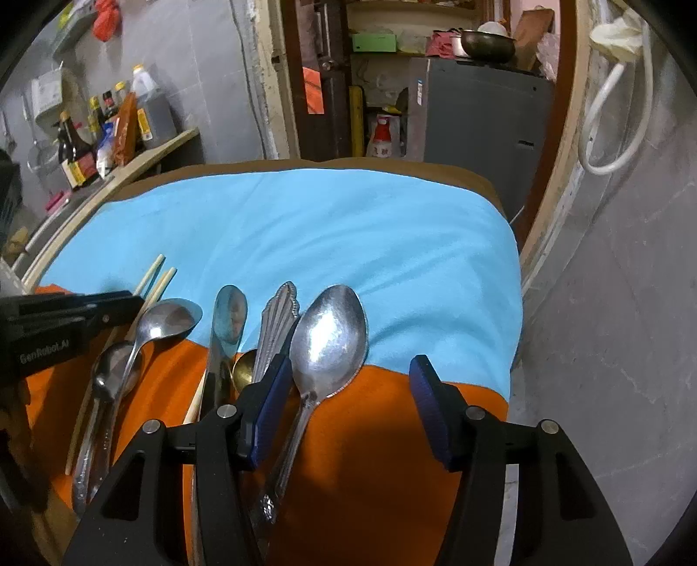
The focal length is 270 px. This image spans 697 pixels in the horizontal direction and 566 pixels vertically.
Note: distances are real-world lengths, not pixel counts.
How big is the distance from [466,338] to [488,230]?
0.083 m

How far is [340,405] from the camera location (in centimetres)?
11.2

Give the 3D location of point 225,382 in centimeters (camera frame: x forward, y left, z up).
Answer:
(10.8, 5.4, -4.2)

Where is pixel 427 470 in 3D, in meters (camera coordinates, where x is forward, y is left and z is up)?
(0.091, -0.034, -0.076)

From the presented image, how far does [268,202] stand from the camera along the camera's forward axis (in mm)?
184

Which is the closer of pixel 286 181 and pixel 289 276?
pixel 289 276

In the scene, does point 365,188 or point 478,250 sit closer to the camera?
point 478,250

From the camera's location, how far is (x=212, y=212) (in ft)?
0.616

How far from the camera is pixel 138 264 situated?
0.566 feet

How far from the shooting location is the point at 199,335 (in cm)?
13.6

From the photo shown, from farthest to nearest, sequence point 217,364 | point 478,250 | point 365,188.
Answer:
point 365,188
point 478,250
point 217,364

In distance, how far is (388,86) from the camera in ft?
4.292

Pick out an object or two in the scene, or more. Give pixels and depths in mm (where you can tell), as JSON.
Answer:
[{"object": "smooth steel handle", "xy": [228, 322], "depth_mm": 128}, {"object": "patterned handle", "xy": [276, 322], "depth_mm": 127}, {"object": "big steel spoon", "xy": [329, 339], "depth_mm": 117}, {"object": "grey wall", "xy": [618, 305]}]

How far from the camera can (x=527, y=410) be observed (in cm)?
70.3

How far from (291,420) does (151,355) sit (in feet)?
0.320

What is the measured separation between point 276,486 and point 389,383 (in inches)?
2.68

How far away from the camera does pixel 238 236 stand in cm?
17.2

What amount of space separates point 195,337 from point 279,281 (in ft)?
0.195
